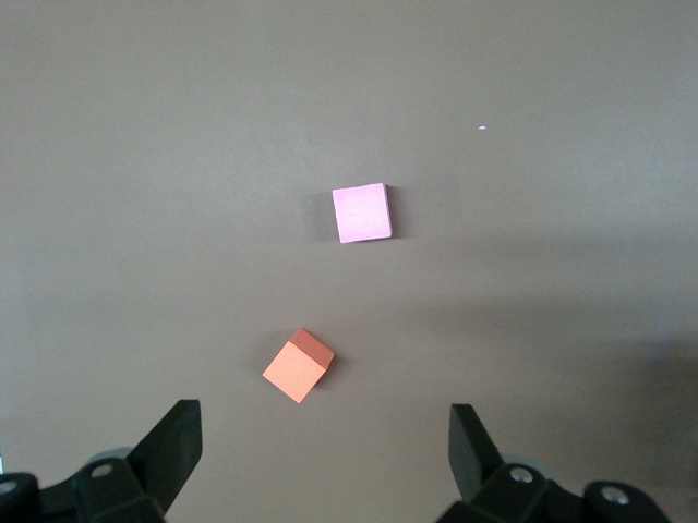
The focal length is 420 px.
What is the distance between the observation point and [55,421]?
2.142 ft

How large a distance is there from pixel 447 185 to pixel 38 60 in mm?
581

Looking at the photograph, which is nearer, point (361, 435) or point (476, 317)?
point (476, 317)

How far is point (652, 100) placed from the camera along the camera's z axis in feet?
1.609

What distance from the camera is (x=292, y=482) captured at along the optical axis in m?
0.618

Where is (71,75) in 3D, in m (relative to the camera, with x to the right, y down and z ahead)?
(-0.384, -0.261, 0.573)

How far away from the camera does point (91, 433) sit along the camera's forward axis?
25.53 inches

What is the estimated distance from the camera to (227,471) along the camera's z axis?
630 millimetres

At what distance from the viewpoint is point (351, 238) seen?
498 millimetres

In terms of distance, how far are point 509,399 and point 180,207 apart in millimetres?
516

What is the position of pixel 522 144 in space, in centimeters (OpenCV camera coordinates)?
(20.9, -14.9, 51.4)

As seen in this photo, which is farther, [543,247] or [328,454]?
[328,454]

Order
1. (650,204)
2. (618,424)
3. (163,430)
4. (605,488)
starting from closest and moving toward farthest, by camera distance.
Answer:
(605,488), (163,430), (650,204), (618,424)

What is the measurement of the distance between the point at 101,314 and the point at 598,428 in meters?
0.710

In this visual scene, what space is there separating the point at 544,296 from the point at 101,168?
62.2 cm

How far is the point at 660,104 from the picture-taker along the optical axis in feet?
1.607

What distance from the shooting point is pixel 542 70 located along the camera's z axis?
50.0cm
